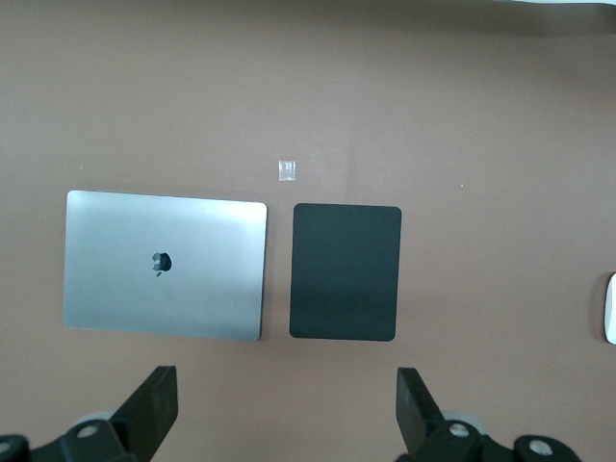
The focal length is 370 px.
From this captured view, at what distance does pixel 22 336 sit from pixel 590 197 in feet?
2.968

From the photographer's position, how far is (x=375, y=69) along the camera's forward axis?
0.552 m

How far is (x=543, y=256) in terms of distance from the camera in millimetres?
566

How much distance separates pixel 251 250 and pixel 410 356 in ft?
0.968

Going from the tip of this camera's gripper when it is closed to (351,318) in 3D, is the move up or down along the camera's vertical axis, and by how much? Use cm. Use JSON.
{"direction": "down", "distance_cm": 6.5}

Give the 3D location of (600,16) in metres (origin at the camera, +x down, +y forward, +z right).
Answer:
(-0.318, 0.542, 0.421)

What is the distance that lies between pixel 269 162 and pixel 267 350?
0.291 metres

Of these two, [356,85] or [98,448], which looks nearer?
[98,448]

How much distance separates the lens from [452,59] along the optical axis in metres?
0.549

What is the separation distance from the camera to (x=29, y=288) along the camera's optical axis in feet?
1.898

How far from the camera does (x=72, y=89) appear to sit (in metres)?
0.559

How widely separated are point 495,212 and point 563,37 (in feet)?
0.898

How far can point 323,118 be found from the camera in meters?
0.557

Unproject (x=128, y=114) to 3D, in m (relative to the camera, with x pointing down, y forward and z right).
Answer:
(-0.183, 0.560, -0.276)

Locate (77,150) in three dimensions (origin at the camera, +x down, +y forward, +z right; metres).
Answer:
(-0.129, 0.565, -0.356)

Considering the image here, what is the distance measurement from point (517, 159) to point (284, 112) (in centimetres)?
35.7

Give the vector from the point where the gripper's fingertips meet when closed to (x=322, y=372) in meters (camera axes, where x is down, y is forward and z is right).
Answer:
(0.153, 0.417, 0.029)

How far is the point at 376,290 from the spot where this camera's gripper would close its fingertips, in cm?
42.1

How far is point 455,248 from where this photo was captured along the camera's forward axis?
0.567 metres

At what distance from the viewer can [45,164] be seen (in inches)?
22.30

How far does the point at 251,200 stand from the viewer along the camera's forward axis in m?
0.566

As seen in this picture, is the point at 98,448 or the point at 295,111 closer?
the point at 98,448

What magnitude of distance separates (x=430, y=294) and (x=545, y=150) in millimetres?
276

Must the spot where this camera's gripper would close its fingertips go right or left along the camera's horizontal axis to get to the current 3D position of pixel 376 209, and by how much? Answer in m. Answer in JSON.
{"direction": "right", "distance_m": 0.110}
